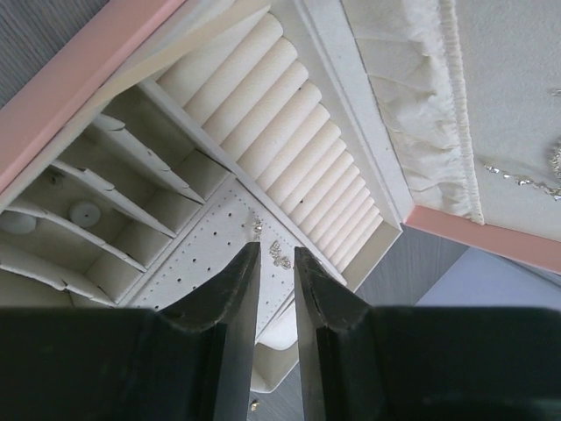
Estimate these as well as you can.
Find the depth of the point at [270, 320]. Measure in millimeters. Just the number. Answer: 230
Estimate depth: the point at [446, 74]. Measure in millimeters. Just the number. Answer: 148
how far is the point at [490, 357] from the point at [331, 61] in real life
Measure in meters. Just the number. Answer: 0.153
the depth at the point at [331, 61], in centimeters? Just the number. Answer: 16.0
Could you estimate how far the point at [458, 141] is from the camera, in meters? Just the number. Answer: 0.182
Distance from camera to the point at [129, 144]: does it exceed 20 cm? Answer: no
